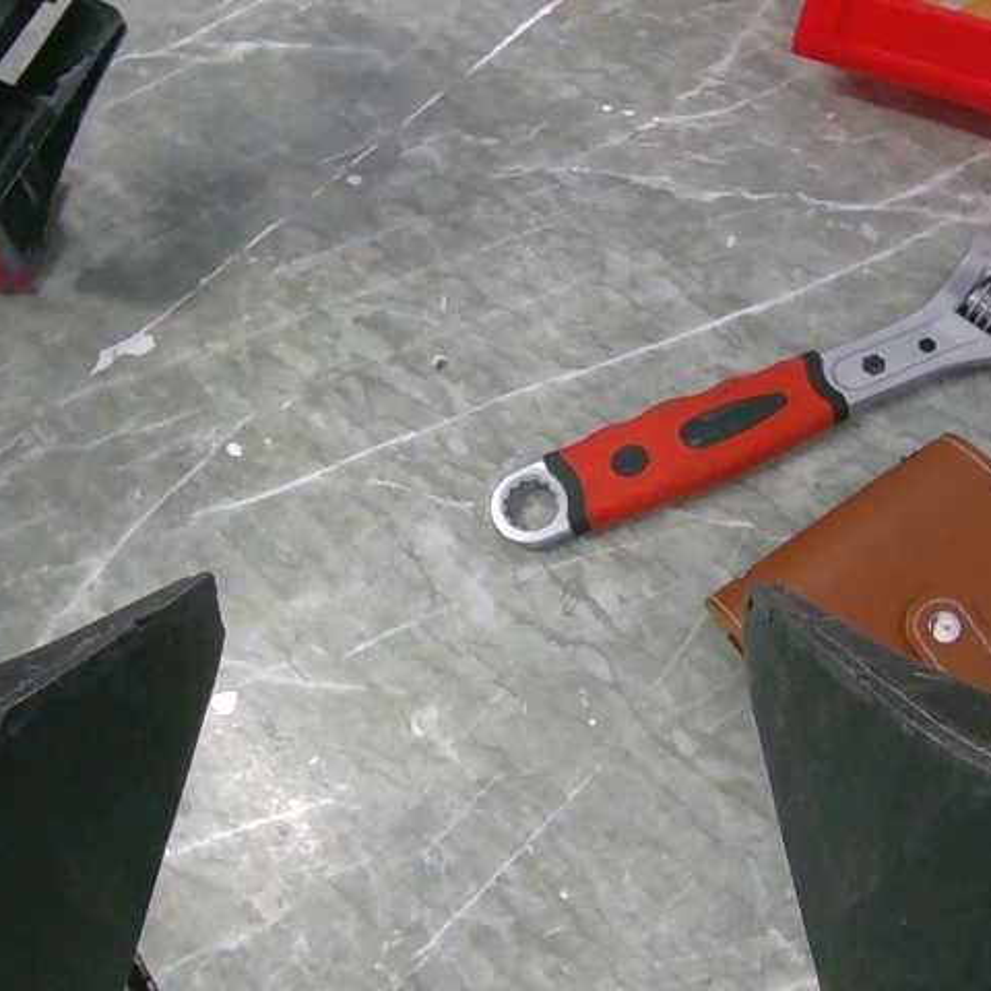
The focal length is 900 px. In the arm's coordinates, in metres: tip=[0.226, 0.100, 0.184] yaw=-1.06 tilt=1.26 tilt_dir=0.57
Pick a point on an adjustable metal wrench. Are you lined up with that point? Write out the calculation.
Adjustable metal wrench: at (793, 411)
Going straight down, the gripper lands at: (596, 735)
Error right in the image ≈ 0.077 m
Error up in the image ≈ 0.109 m
Image right, in the arm's axes = (cos(yaw), sin(yaw)) = (cos(-1.06), sin(-1.06)) = (0.489, -0.872)
Image up, in the arm's axes = (-sin(yaw), cos(yaw)) = (0.872, 0.489)
Move = error right × image right + error up × image up = 0.077 × (0.489, -0.872) + 0.109 × (0.872, 0.489) = (0.133, -0.014) m
Target = tip + move = (0.226, 0.100) + (0.133, -0.014) = (0.359, 0.086) m
Distance to move = √(0.133² + (-0.014)²) = 0.134 m
Lined up (within 0.02 m)? 0.134 ≥ 0.02, so no
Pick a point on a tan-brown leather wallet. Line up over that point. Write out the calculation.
Tan-brown leather wallet: at (921, 560)
Going straight down, the gripper lands at: (596, 735)
Error right in the image ≈ 0.110 m
Error up in the image ≈ 0.049 m
Image right, in the arm's axes = (cos(yaw), sin(yaw)) = (cos(-1.06), sin(-1.06)) = (0.489, -0.872)
Image up, in the arm's axes = (-sin(yaw), cos(yaw)) = (0.872, 0.489)
Move = error right × image right + error up × image up = 0.110 × (0.489, -0.872) + 0.049 × (0.872, 0.489) = (0.097, -0.072) m
Target = tip + move = (0.226, 0.100) + (0.097, -0.072) = (0.323, 0.028) m
Distance to move = √(0.097² + (-0.072)²) = 0.121 m
Lined up before the move (within 0.02 m)? 0.121 ≥ 0.02, so no
